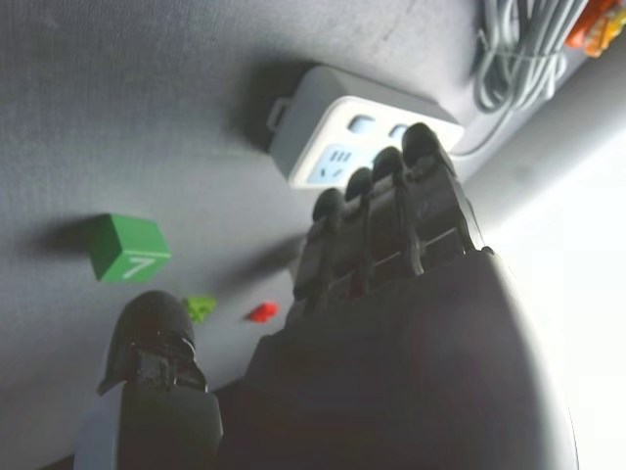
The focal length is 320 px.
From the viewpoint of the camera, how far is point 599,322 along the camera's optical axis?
480 millimetres

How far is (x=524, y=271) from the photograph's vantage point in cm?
51.4

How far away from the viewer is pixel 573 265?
0.475m

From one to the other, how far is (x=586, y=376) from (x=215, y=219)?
62.6 cm

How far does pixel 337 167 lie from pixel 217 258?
0.442ft

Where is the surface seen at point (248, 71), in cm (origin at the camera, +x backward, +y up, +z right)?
(-15.8, 8.5, -4.1)

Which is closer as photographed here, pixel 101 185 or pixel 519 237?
pixel 101 185

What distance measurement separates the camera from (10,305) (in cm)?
18.8

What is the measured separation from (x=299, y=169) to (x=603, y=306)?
533mm

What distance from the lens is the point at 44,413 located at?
318mm

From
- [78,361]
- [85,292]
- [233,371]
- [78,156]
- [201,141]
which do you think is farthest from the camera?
[233,371]

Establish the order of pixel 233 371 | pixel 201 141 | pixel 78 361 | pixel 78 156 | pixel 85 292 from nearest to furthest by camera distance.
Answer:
pixel 78 156
pixel 201 141
pixel 85 292
pixel 78 361
pixel 233 371

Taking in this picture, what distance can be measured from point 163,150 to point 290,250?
0.585ft

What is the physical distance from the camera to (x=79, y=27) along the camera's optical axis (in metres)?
0.110

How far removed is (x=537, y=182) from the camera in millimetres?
458

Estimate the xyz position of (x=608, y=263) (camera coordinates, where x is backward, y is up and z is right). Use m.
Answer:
(-0.451, -0.029, 0.401)

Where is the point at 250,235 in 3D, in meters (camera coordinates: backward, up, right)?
(-0.268, 0.007, -0.068)

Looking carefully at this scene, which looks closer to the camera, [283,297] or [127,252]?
[127,252]

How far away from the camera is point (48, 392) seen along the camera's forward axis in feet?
0.950

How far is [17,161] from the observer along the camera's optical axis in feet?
0.431

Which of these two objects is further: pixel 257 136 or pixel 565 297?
pixel 565 297

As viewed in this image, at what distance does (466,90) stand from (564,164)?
0.259 m
